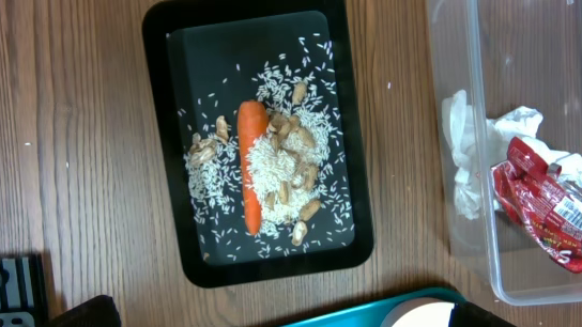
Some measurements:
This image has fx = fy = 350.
- Is the black tray at (180, 84) or the carrot at (254, 119) located closer to the gripper's fingertips?
[A] the carrot
[B] the black tray
- [A] the carrot
- Would a person carrying the red wrapper at (546, 206) over to the black tray at (180, 84) have to move it toward the right or the left side of the photo?
[A] left
[B] right
- [A] left
- Which vertical direction in the image is the black tray at (180, 84) from the red wrapper at (546, 206)? Pick up or down.
[A] up
[B] down
- [A] up
